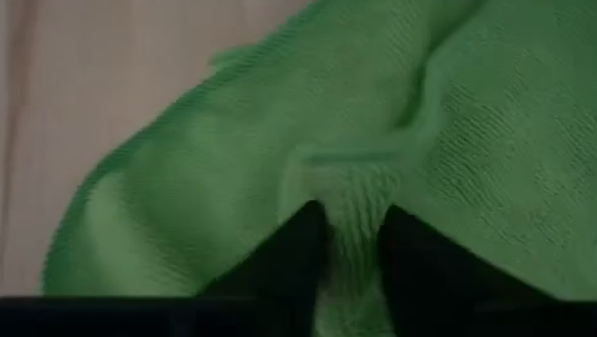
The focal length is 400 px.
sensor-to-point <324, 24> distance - 14.2 cm
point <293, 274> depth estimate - 7.0 cm
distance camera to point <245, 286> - 6.3 cm
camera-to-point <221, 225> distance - 13.3 cm
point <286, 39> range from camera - 14.3 cm
